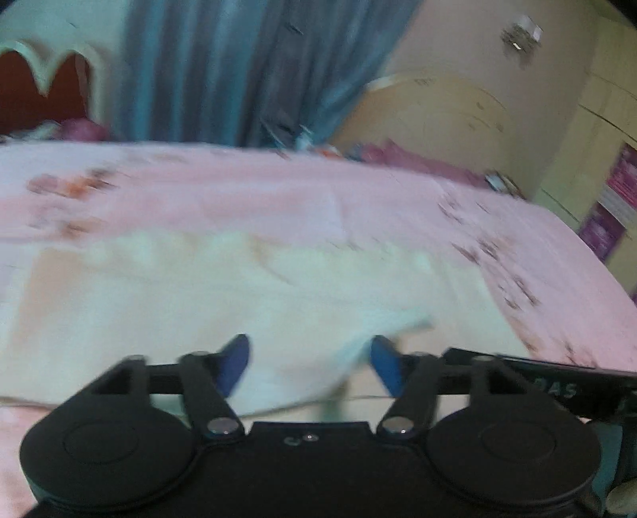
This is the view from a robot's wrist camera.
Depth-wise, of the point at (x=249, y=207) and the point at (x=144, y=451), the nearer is the point at (x=144, y=451).
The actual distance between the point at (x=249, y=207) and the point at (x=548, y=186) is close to 292.9 centimetres.
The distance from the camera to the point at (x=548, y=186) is 201.2 centimetres.
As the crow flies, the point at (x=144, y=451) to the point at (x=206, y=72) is 149.0 centimetres.
